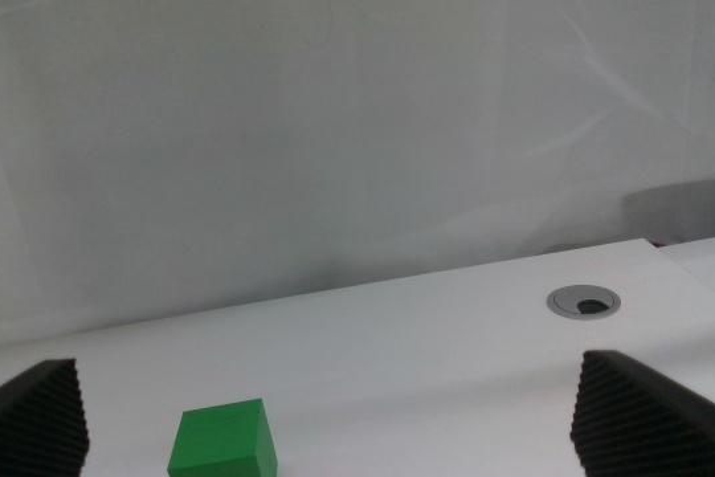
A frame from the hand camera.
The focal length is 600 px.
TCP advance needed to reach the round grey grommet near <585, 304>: 0.350 m
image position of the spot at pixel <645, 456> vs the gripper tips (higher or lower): lower
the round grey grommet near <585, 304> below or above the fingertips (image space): above
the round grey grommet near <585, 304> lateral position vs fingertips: right 0.221 m
